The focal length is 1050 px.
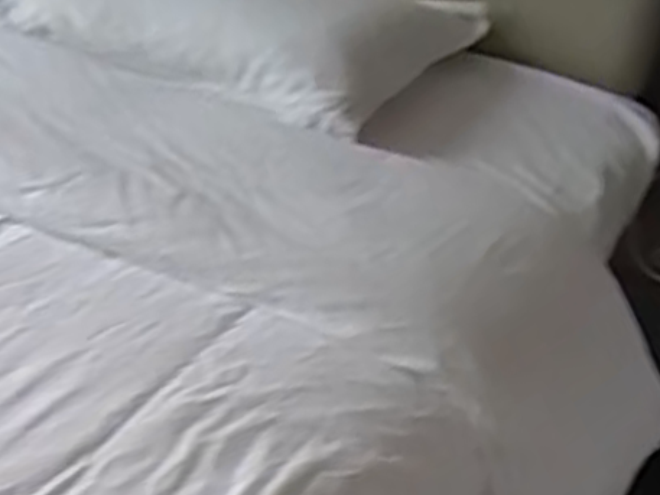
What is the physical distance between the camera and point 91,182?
1.344 meters

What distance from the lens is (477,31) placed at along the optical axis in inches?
72.36

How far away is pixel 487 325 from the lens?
122.7 centimetres

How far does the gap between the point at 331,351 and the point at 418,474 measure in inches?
6.97

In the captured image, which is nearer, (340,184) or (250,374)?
(250,374)

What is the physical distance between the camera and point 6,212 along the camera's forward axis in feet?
4.379

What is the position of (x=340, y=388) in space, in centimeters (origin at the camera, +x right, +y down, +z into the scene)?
(1.1, 15.0, 111.7)

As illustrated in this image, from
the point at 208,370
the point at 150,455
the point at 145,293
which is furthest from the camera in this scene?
the point at 145,293

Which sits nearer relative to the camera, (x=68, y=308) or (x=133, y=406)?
(x=133, y=406)

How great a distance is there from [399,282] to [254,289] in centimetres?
16.8

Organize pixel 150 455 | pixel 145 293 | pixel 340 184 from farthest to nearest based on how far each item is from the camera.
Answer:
pixel 340 184, pixel 145 293, pixel 150 455

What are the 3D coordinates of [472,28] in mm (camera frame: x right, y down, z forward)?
(252, -387, 1833)

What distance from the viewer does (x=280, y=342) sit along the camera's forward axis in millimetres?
1169

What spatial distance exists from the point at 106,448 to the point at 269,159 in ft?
1.782

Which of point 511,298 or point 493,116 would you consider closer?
point 511,298

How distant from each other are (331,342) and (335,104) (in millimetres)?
518

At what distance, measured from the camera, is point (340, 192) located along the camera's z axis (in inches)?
53.65

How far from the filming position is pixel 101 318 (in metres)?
1.219

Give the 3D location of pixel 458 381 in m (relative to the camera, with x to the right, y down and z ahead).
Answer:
(0.141, 0.147, 1.146)

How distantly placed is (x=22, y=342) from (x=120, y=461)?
228mm

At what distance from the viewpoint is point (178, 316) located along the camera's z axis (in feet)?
3.987

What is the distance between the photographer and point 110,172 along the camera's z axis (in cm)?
134.4

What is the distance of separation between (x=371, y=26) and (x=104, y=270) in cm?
63.9
